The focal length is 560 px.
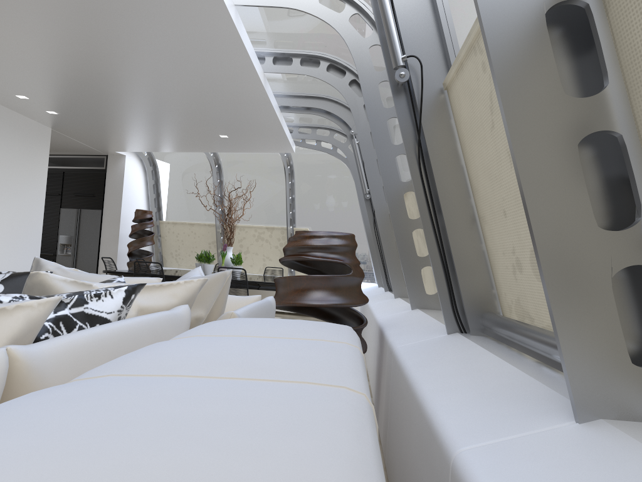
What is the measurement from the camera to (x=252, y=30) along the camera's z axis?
5.43 metres

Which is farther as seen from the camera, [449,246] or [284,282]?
[284,282]

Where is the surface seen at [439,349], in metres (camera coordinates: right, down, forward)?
(0.51, 0.47, 2.39)

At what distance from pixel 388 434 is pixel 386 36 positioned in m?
1.92

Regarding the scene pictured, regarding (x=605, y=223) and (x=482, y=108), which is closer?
(x=605, y=223)

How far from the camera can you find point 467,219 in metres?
2.65

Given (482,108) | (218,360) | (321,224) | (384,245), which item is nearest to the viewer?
(218,360)

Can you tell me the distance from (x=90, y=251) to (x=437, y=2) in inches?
391

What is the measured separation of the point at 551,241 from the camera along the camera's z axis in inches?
47.0

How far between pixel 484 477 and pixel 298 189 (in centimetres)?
1007

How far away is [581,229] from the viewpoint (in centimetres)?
119

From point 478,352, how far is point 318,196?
29.1 ft

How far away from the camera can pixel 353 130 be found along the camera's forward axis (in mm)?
7319

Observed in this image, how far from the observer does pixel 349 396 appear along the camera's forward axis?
0.74 m

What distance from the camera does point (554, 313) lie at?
1.19m

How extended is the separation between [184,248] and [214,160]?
2.09 metres

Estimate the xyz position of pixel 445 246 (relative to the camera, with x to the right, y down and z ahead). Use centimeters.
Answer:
(61, 3, 273)

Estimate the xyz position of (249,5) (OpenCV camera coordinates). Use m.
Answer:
(-0.57, -1.87, 4.43)

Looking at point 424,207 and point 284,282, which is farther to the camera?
point 284,282

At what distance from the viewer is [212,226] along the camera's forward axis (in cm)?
1163

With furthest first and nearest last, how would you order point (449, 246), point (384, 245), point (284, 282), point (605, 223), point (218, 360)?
point (384, 245)
point (284, 282)
point (449, 246)
point (605, 223)
point (218, 360)

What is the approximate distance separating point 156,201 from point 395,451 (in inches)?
413

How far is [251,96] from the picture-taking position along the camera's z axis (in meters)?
6.43
